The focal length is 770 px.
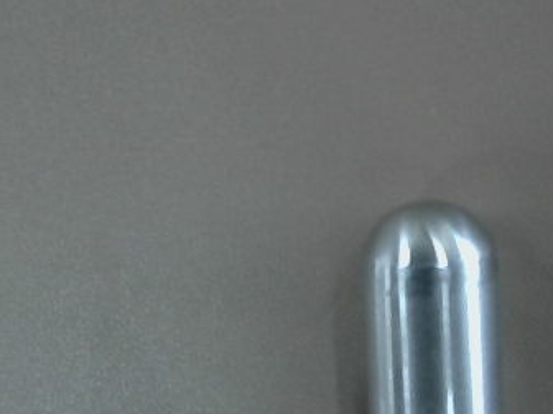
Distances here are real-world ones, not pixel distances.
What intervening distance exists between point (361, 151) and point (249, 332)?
1.89 inches

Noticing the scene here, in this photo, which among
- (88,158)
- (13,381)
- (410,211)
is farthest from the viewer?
(13,381)

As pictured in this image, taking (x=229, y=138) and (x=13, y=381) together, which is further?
(x=13, y=381)

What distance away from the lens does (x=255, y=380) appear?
0.564 ft

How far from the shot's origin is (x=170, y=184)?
0.546 ft

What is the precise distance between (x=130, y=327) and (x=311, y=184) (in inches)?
2.18

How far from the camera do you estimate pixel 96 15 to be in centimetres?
16.3

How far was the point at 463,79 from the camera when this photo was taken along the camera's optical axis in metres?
0.141

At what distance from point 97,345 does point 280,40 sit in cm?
8.3

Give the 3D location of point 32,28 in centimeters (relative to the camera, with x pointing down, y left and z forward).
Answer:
(-3.8, 5.2, 16.8)

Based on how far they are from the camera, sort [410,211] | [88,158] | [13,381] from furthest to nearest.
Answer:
[13,381], [88,158], [410,211]

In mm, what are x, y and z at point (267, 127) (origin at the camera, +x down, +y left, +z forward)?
(-16, 2, 156)

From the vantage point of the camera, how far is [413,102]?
5.70 inches

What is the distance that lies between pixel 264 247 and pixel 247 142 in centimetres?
2.3

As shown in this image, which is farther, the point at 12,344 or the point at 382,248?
the point at 12,344

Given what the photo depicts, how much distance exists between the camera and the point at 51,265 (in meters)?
0.181

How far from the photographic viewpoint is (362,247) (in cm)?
15.5

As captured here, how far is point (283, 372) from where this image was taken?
0.169 meters

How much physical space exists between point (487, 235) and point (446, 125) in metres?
0.023

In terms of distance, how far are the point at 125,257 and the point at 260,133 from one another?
4.3 centimetres

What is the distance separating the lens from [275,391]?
0.561 ft

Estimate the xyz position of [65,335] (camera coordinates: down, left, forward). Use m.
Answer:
(0.029, 0.048, 0.185)
